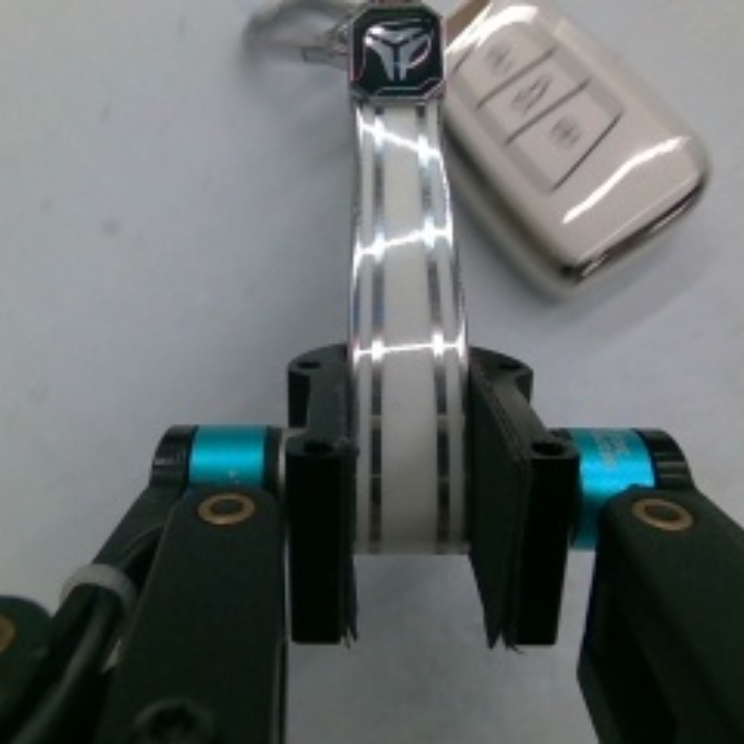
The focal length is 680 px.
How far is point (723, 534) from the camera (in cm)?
6.4
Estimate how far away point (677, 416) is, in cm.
13.3
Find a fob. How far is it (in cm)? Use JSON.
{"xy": [578, 165], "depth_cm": 13.0}
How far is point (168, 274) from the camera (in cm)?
14.8
